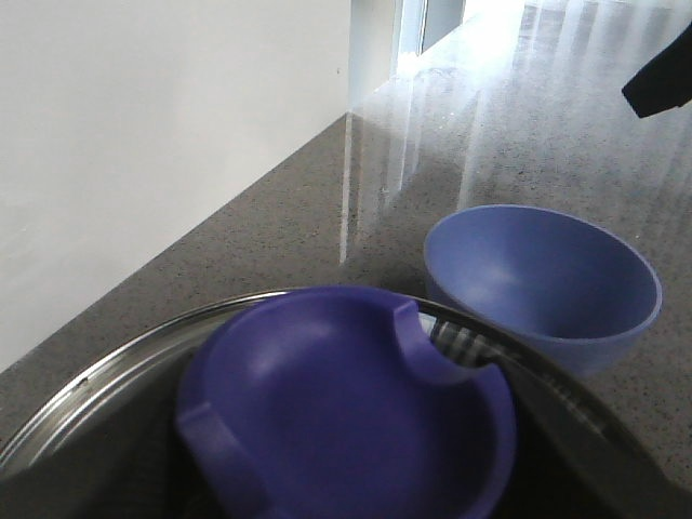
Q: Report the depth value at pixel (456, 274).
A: Roughly 39.9 cm.
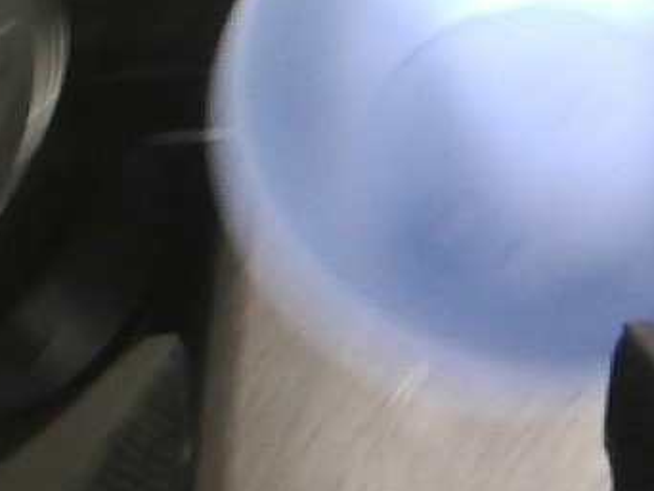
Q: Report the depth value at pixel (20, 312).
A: Roughly 29.1 cm.
